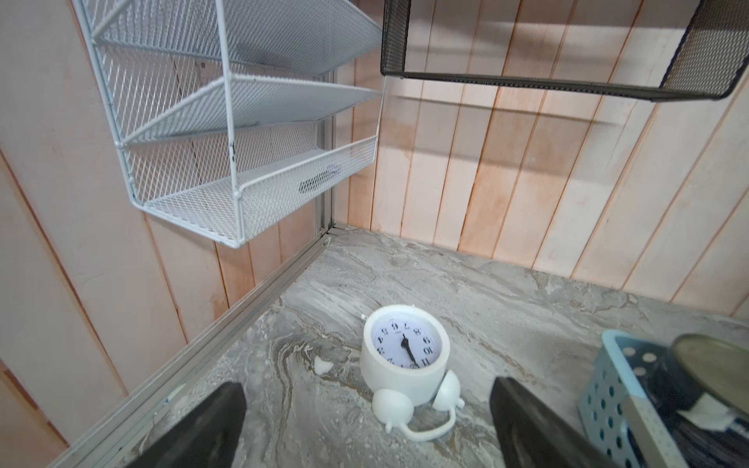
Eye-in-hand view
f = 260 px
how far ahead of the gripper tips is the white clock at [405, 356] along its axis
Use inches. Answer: Approximately 4.7 in.
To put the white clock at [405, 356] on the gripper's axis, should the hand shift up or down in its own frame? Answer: Go down.
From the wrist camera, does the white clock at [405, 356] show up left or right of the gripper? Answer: Right, no doubt.
